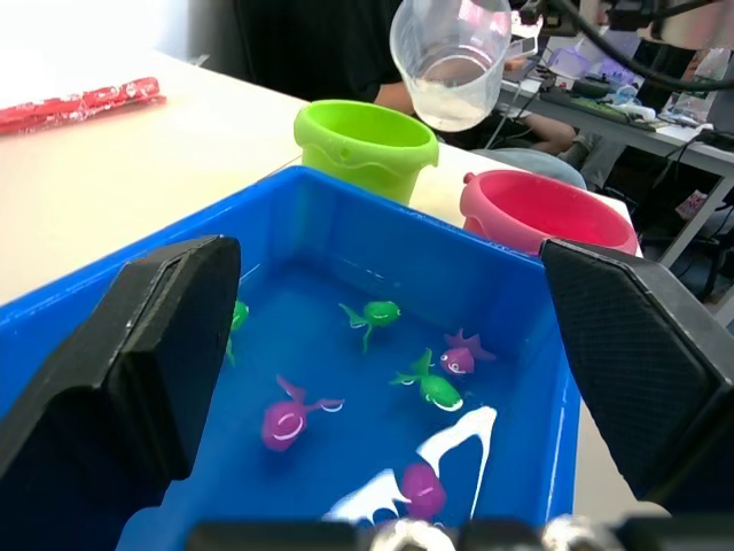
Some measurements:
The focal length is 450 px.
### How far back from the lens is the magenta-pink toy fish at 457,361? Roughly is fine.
about 258 millimeters

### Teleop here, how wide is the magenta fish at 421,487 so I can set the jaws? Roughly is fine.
about 16 millimeters

